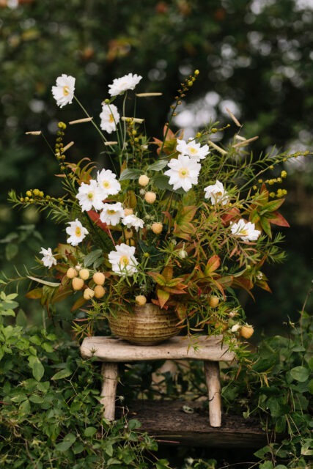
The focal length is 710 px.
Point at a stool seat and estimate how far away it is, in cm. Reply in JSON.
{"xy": [158, 352], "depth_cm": 135.7}
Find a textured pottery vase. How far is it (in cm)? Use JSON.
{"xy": [144, 325], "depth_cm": 134.4}
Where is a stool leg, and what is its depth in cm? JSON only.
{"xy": [213, 392], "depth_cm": 138.9}
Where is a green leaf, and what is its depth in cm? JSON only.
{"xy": [44, 281], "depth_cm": 136.0}
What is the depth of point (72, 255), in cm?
135.3
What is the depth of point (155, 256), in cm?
132.1
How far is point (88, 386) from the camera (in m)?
1.379
